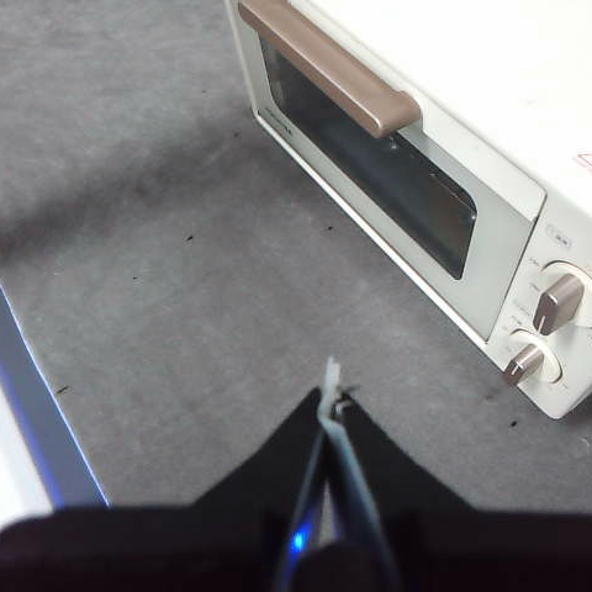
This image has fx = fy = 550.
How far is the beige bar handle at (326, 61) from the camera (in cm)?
29.3
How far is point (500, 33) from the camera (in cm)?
27.9
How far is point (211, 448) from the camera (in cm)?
39.5
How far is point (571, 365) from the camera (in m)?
0.303
